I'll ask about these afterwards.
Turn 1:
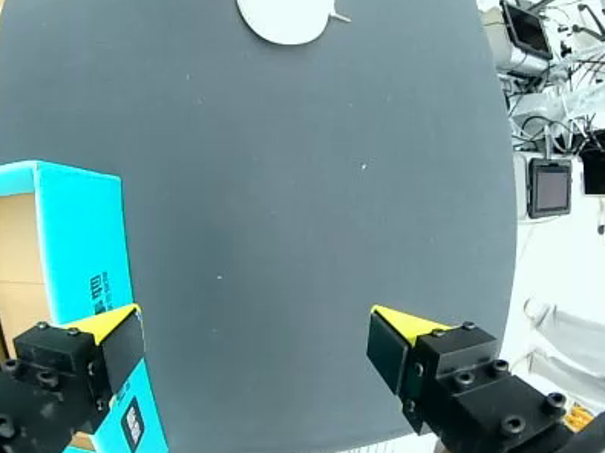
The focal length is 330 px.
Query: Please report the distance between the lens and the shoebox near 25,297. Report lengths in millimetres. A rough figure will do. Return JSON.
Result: {"result_mm": 268}
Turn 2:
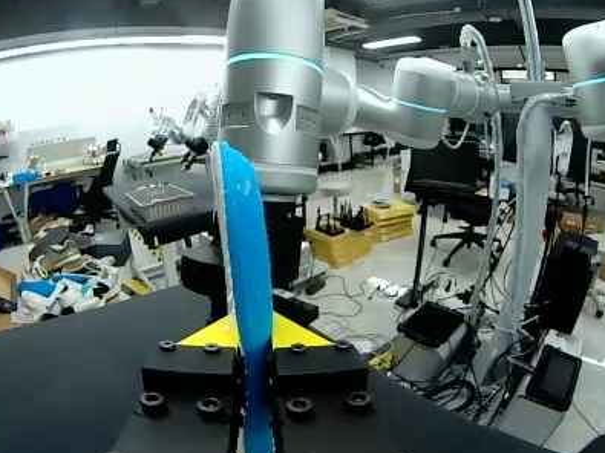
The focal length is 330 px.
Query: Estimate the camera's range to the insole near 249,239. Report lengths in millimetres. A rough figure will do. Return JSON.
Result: {"result_mm": 91}
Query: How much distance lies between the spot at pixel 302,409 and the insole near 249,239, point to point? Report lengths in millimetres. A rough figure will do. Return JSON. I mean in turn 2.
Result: {"result_mm": 48}
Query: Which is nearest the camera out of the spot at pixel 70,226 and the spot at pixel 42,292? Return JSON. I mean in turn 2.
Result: {"result": "spot at pixel 42,292"}
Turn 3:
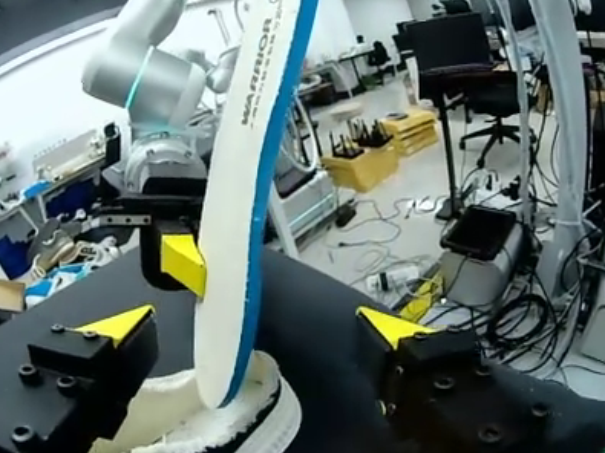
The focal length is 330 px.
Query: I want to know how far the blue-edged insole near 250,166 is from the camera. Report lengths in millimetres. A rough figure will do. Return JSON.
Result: {"result_mm": 122}
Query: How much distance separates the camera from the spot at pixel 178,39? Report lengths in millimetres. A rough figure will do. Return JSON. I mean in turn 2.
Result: {"result_mm": 4002}
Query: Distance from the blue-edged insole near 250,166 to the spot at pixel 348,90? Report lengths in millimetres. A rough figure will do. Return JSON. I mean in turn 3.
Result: {"result_mm": 6168}
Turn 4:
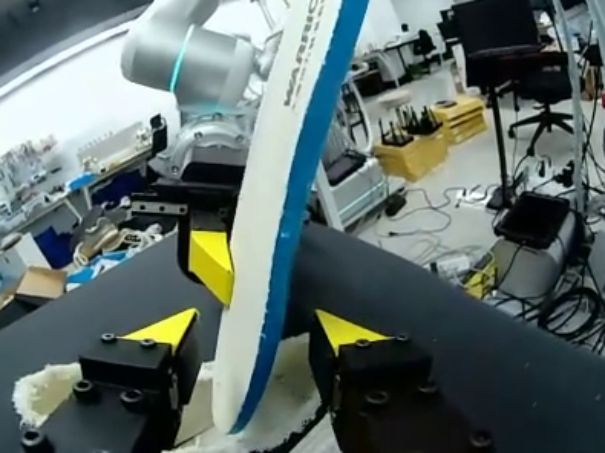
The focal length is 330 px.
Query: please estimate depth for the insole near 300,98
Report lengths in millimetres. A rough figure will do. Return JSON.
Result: {"result_mm": 85}
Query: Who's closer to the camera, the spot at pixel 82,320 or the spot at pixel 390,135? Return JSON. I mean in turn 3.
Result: {"result": "spot at pixel 82,320"}
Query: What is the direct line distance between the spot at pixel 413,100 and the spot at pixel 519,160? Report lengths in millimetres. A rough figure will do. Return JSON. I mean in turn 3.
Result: {"result_mm": 2378}
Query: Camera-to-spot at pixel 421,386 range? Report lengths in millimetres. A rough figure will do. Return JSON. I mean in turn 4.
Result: {"result_mm": 74}
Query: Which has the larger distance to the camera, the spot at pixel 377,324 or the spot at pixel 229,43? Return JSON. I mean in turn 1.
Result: {"result": "spot at pixel 229,43"}
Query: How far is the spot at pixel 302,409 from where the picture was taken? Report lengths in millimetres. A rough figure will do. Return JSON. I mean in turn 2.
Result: {"result_mm": 68}
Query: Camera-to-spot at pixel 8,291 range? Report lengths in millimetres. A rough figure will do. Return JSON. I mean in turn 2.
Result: {"result_mm": 934}
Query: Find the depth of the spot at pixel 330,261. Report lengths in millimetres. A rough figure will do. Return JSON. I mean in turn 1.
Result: {"result_mm": 327}
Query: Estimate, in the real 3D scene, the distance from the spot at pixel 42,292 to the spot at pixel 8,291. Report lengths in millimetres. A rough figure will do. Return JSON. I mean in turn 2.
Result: {"result_mm": 234}
